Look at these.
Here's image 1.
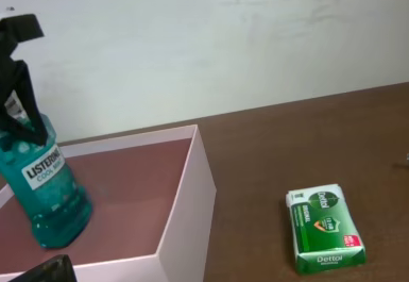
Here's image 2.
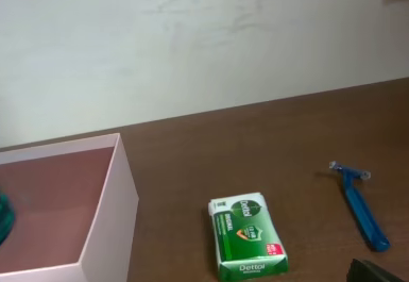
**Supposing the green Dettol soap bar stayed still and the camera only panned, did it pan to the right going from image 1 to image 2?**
Yes.

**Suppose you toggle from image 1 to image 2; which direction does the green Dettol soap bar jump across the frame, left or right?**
Left.

